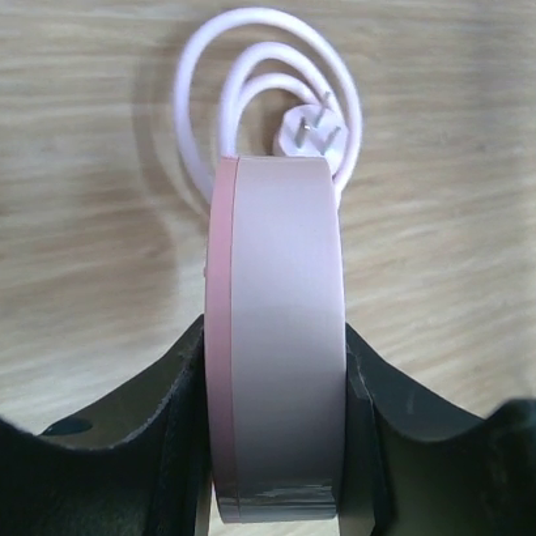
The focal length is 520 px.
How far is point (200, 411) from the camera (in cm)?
10.5
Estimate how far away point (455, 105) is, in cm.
32.5
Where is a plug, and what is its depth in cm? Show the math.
Position in the image: (314, 132)
Edge pixels: (283, 117), (346, 139)
Size in the image = sqrt((346 - 283)^2 + (139 - 117)^2) = 67 px
Physical size: about 3.5 cm
Depth = focal length * physical size / size in the image = 520 * 3.5 / 67 = 27.2 cm
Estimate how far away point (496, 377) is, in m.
0.375
